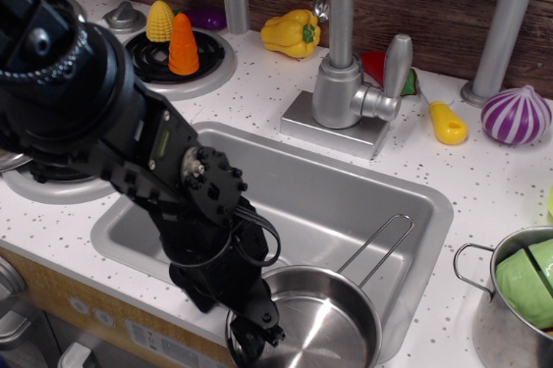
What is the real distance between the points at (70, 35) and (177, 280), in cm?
23.5
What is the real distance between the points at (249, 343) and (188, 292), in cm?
6.1
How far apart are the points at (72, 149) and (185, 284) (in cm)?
20.2
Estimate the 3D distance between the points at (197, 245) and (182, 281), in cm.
8.0
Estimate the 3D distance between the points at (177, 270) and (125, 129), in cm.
17.7
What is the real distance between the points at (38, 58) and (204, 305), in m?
0.27
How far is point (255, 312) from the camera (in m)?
0.34
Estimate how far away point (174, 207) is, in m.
0.30
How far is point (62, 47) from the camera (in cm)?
18.3
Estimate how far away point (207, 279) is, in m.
0.34
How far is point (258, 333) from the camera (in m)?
0.36
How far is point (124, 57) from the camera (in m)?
0.20
